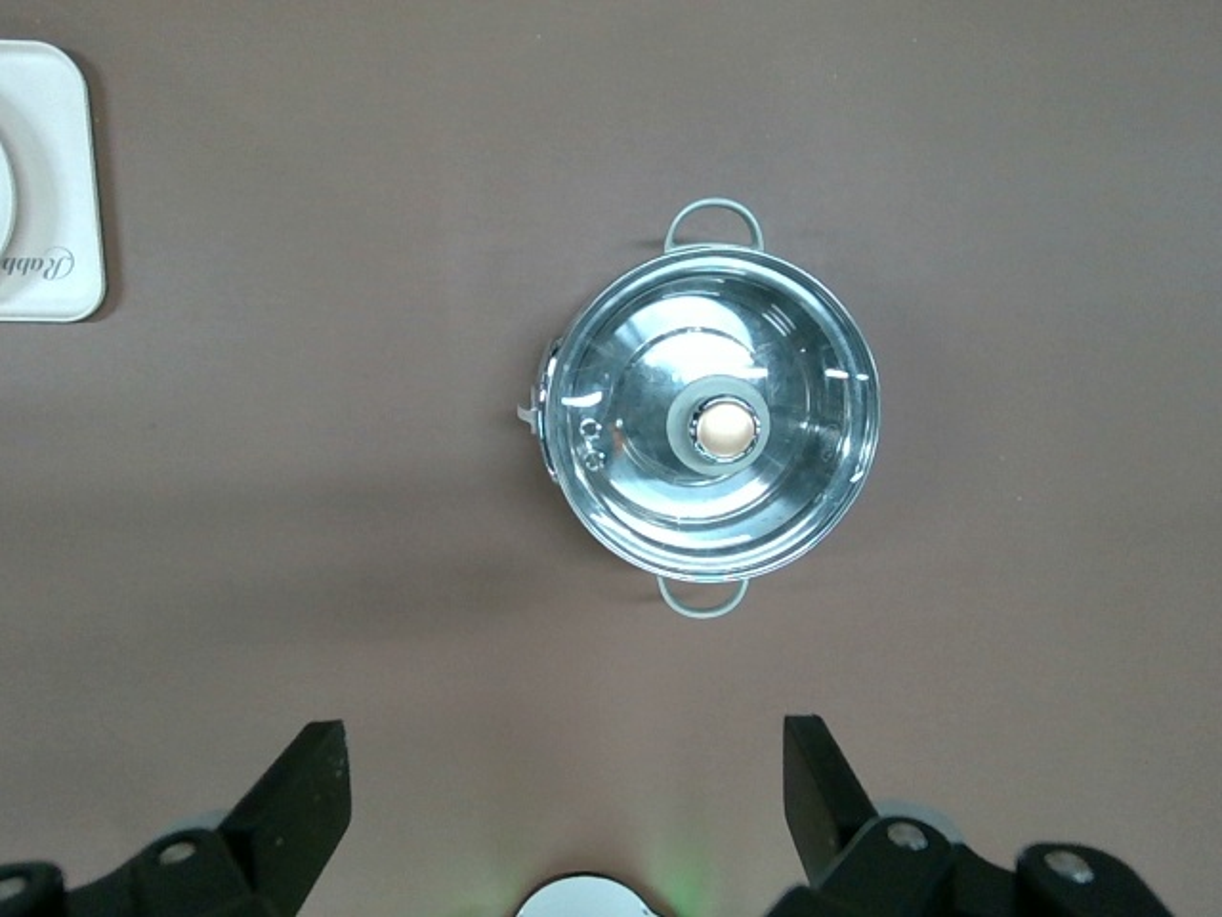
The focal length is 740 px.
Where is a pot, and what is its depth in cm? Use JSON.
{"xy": [701, 415], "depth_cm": 48.0}
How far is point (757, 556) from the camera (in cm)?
55.1
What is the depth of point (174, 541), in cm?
66.2
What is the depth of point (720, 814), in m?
0.72
